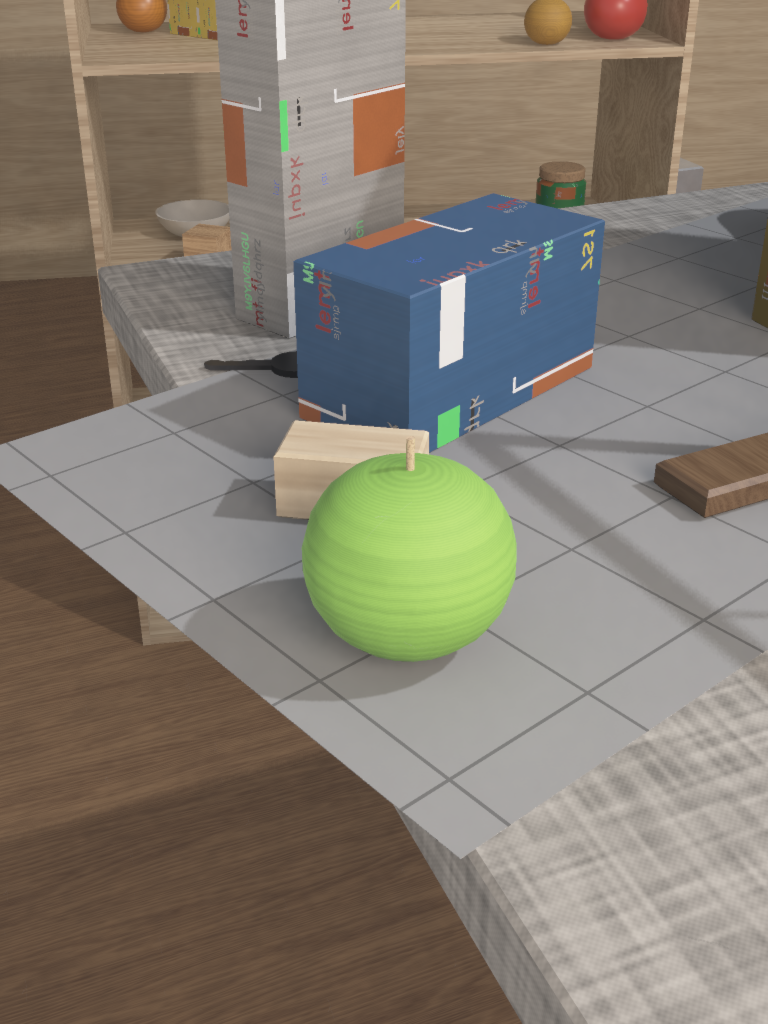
**Question:** Can you estimate how far the box located at (447,317) is from the key located at (274,364), in mm?
**Answer:** 120 mm

**Question:** Please tell me the depth of the key located at (274,364) as seen from the camera. Measure in mm.
**Answer:** 568 mm

**Question:** I'd like to know the distance between pixel (258,360) and pixel (478,918). Measure in mm.
**Answer:** 323 mm

**Question:** Report the depth difference of pixel (258,360) with respect to pixel (601,811). Measure in mm.
**Answer:** 250 mm

**Question:** Pixel (478,918) or the box located at (447,317): which one is farther away from the camera?
**Answer:** The box located at (447,317)

**Question:** What is the depth value of pixel (527,996), in mm?
**Answer:** 293 mm

**Question:** i need the depth for pixel (198,629)
Measure in mm.
**Answer:** 394 mm

**Question:** What is the distance between the camera and pixel (270,191), in mm?
**Answer:** 572 mm

